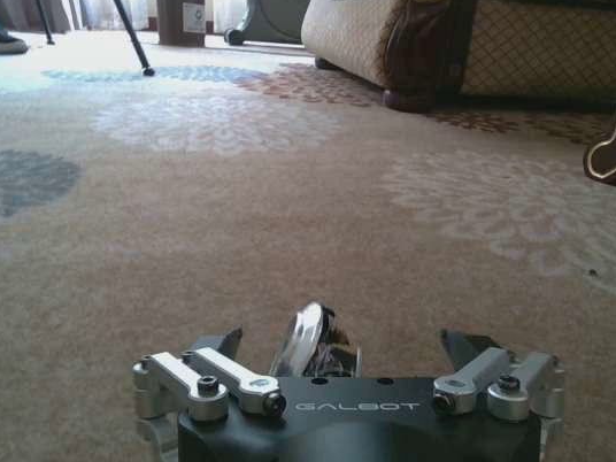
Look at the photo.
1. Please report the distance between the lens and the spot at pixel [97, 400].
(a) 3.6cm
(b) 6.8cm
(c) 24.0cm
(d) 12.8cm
(c) 24.0cm
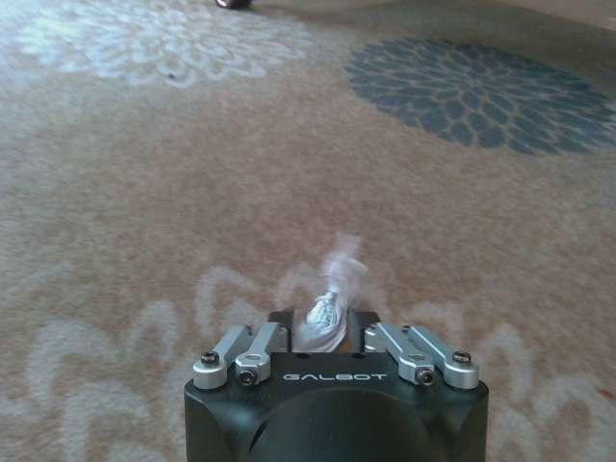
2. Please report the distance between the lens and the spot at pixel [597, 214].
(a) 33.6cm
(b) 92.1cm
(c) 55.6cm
(a) 33.6cm
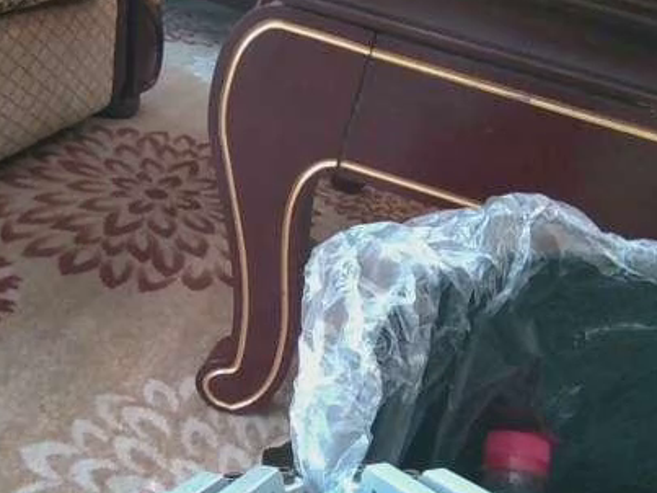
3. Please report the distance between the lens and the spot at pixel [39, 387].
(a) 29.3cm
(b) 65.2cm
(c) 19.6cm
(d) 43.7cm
(b) 65.2cm
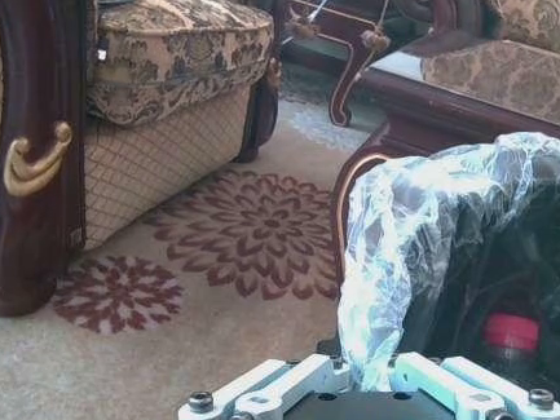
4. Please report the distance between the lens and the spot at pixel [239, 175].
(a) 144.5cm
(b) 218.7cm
(a) 144.5cm
